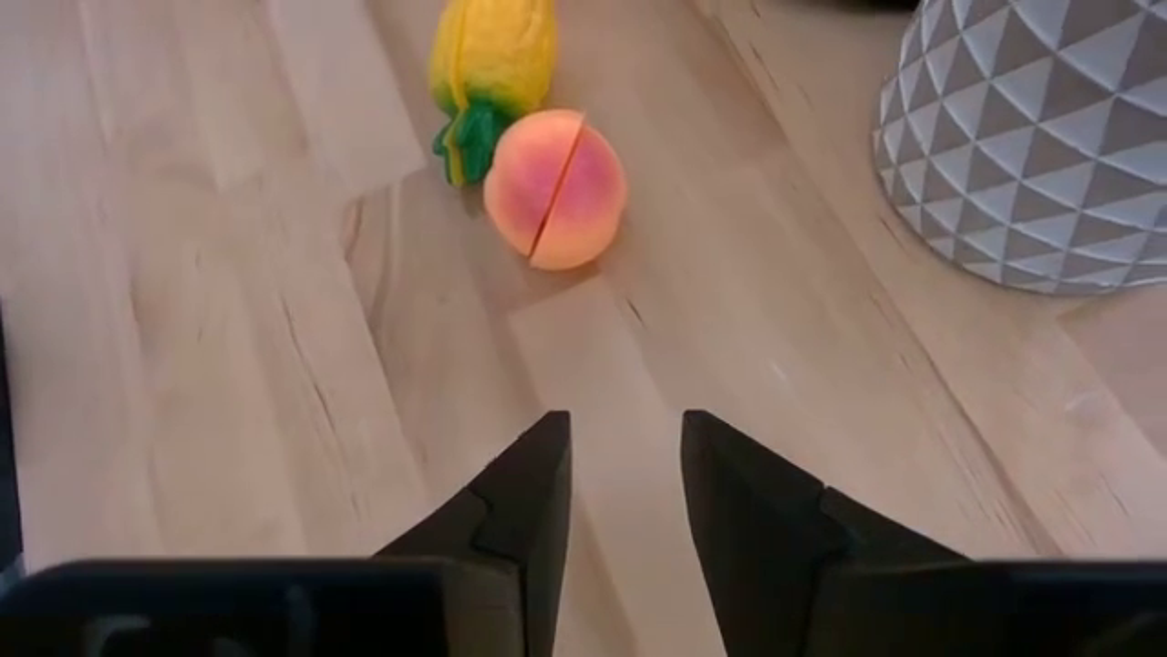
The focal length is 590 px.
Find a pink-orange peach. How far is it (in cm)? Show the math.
Location: (557, 185)
Edges: (503, 137), (608, 243)
Span in pixels = √((608 - 503)² + (243 - 137)²) = 149 px
Actual span ≈ 5.2 cm
Depth = focal length × actual span / span in pixels = 590 × 5.2 / 149 = 20.6 cm
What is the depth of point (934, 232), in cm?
21.1
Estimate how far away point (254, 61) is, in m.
0.28
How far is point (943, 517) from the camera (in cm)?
19.3
